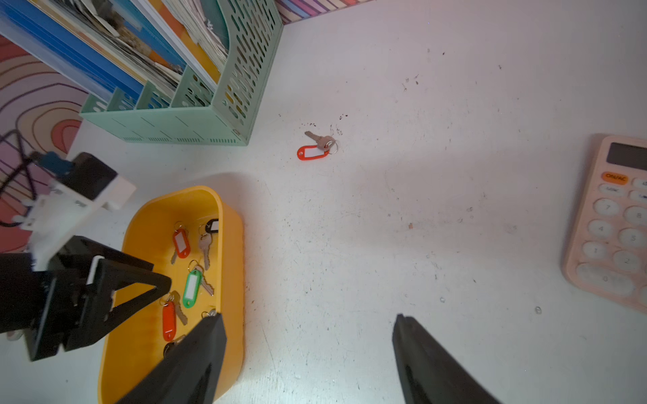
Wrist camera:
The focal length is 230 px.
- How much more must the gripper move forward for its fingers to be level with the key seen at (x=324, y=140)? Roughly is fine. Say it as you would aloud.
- twenty-eight centimetres
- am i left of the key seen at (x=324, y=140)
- yep
